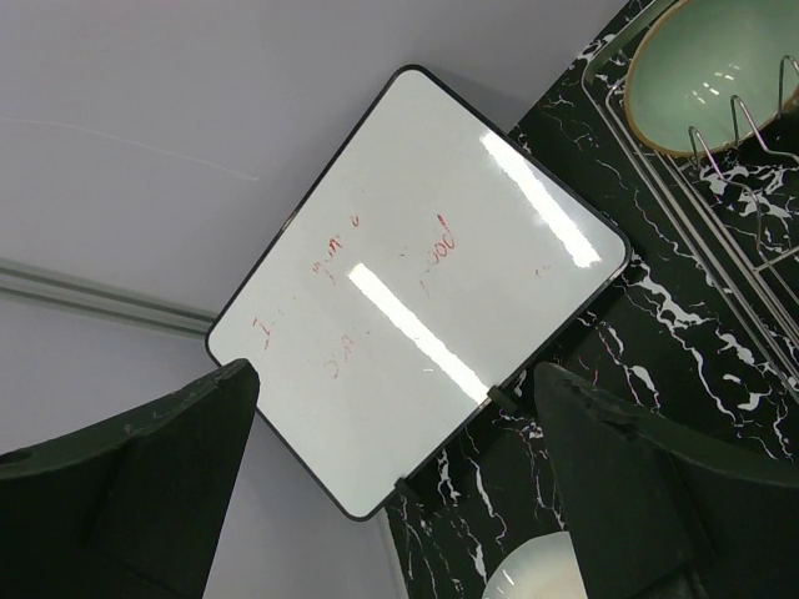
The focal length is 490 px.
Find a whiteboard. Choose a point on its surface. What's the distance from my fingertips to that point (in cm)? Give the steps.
Where the fingertips would meet: at (394, 367), depth ≈ 14.9 cm
Whiteboard: at (433, 256), depth ≈ 49.4 cm
Ahead = object depth - fingertip depth = 49.4 - 14.9 = 34.5 cm
Right of the fingertips ≈ 3.5 cm
Down from the fingertips ≈ -6.8 cm
Distance = sqrt(ahead^2 + right^2 + down^2) = sqrt(34.5^2 + 3.5^2 + (-6.8)^2) = 35.3 cm
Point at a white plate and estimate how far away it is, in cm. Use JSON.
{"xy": [539, 570], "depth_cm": 39.6}
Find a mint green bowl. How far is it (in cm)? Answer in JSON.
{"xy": [712, 50], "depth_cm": 35.5}
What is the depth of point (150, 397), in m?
0.562
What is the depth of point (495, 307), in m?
0.475
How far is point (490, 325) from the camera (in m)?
0.478
